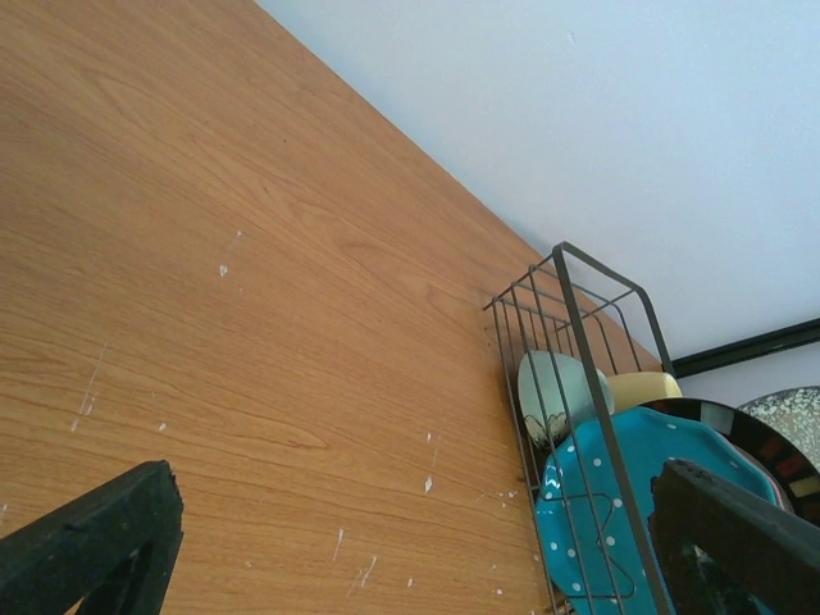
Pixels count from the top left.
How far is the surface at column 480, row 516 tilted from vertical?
90°
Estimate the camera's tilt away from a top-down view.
54°
